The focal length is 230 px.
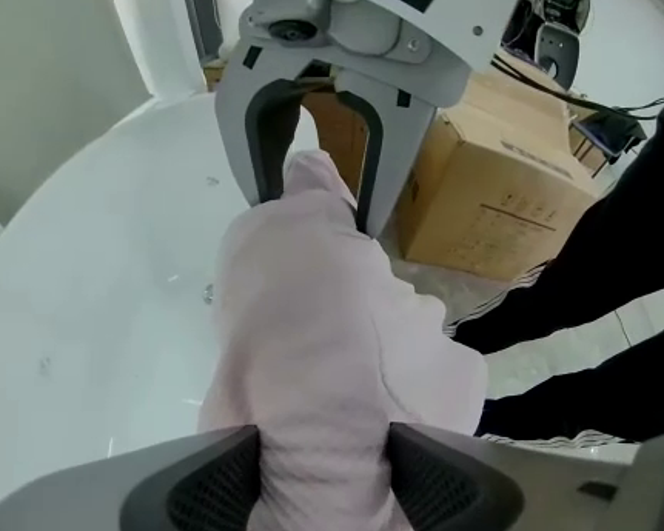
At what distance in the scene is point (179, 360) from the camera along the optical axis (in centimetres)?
48.0

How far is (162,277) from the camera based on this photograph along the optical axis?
56.5 cm

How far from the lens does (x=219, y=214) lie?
553 millimetres

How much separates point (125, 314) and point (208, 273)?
255 millimetres

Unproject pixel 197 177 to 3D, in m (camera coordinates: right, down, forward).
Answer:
(-0.312, -0.219, 0.507)

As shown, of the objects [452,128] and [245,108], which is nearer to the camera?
[245,108]

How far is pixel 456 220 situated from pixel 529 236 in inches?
9.31

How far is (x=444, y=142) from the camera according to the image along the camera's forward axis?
52.0cm

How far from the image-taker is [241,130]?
0.389 ft

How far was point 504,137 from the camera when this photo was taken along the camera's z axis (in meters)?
0.499

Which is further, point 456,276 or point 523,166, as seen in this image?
point 456,276

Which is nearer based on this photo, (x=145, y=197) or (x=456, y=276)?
(x=145, y=197)

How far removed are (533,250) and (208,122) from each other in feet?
3.061

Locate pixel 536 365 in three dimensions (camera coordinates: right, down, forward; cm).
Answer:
(72.0, 31.0, 60.6)

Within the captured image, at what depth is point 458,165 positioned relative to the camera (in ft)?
1.642

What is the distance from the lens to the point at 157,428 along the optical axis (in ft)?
1.247

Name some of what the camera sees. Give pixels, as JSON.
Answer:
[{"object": "pink cloth", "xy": [327, 336]}]

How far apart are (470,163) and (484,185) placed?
71 millimetres
